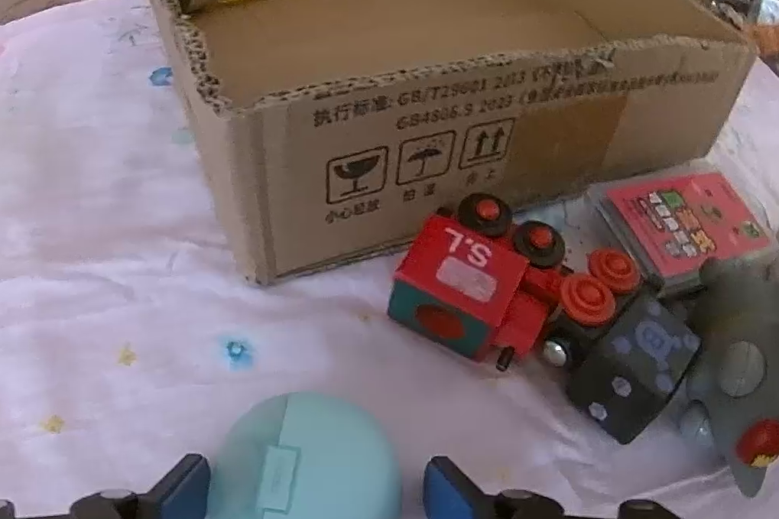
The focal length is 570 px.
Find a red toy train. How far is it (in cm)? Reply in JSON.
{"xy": [486, 289], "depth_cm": 16.5}
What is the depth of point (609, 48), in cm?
15.7
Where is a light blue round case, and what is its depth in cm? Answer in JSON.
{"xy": [306, 507], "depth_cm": 13.0}
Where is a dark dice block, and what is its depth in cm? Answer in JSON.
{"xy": [631, 364], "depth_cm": 14.6}
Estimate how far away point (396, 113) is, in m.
0.152
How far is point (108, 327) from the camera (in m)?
0.186
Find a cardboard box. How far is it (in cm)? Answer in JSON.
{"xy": [478, 138], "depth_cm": 17.2}
